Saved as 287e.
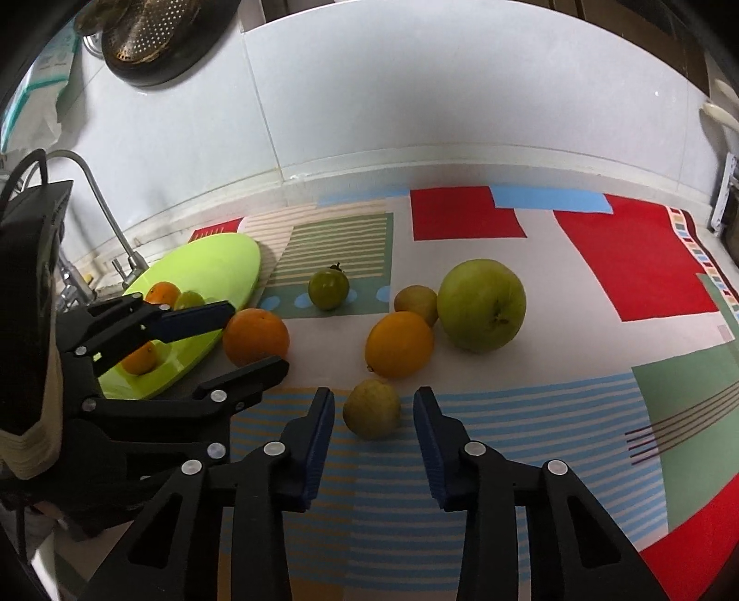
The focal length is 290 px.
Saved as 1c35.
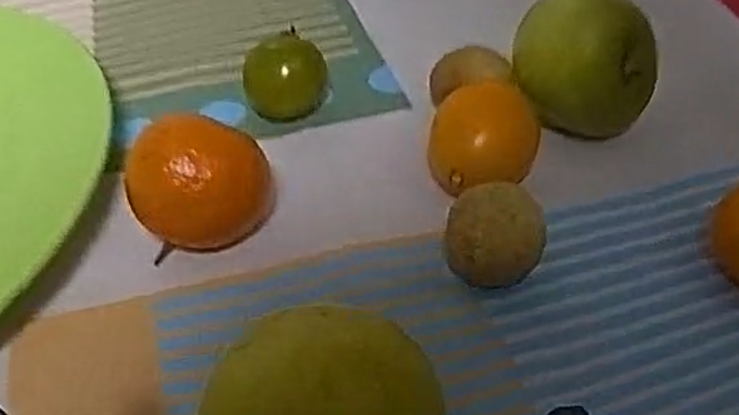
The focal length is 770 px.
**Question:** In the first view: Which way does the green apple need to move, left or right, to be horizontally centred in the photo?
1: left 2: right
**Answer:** 1

